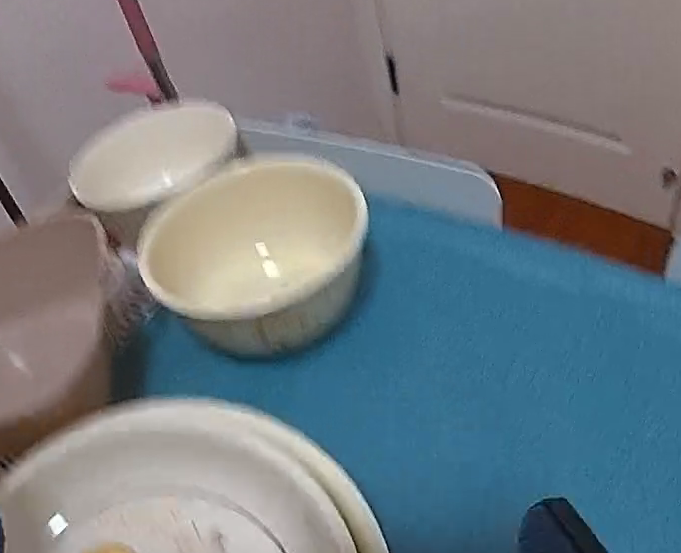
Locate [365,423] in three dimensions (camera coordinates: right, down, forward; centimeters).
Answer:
(1.1, 6.0, 24.7)

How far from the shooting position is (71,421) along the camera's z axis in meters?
0.24

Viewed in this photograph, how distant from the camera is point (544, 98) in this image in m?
1.20

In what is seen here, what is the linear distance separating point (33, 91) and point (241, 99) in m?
0.42

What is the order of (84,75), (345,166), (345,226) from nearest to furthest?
1. (345,226)
2. (345,166)
3. (84,75)

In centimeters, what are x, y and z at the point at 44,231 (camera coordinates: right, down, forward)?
(-16.5, -2.8, 31.4)

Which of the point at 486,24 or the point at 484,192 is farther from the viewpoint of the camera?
the point at 486,24

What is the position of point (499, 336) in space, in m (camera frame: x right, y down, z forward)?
(0.071, 0.026, 0.265)

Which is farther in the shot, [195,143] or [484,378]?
[195,143]

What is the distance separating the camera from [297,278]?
312mm

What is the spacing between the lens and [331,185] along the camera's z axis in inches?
11.23

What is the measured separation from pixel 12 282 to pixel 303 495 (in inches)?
9.44

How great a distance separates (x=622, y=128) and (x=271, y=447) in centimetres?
117.4

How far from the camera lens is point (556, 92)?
1.17m

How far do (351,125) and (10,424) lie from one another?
4.152 ft

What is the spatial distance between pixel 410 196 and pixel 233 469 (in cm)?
17.8

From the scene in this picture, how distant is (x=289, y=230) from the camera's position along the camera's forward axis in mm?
313

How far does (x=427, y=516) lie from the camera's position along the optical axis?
21.4cm

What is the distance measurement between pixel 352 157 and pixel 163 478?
0.20 meters

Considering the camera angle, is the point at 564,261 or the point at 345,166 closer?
the point at 564,261

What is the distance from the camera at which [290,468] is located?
0.19 m

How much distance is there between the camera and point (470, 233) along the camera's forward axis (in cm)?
30.5

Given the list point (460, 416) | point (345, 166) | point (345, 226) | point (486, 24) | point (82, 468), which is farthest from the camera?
point (486, 24)
